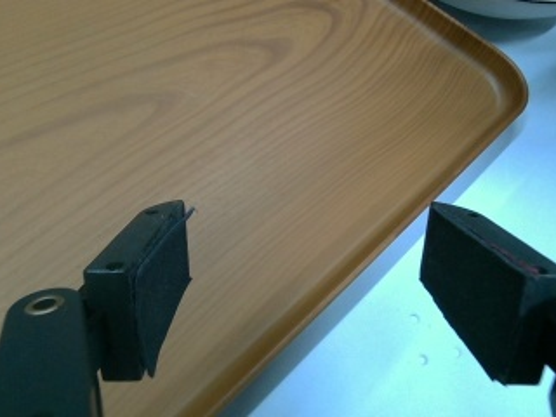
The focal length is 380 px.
The depth of the spot at column 483, row 395 is 6 in.
Between the spot at column 400, row 73 and the spot at column 207, row 379, the greater distance from the camera belongs to the spot at column 400, row 73.
The depth at the spot at column 440, row 357 is 6 in.
Measured from the camera, the spot at column 52, row 329 is 2 in away.
